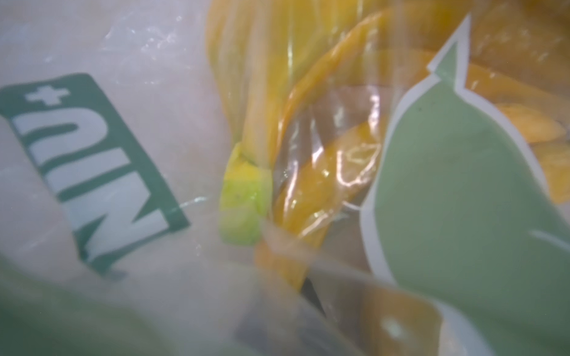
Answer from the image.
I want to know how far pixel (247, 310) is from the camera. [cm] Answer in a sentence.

It's about 7 cm away.

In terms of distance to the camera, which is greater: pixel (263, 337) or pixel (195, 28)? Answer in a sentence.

Pixel (195, 28) is the farther one.

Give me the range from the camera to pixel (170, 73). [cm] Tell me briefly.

Roughly 12 cm from the viewpoint.

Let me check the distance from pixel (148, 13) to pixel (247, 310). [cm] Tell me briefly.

17 cm or so.

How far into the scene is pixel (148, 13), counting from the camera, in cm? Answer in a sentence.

It's 13 cm away.

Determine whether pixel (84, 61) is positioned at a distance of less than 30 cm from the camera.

Yes

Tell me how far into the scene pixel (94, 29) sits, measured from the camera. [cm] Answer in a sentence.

I'd say 12 cm.

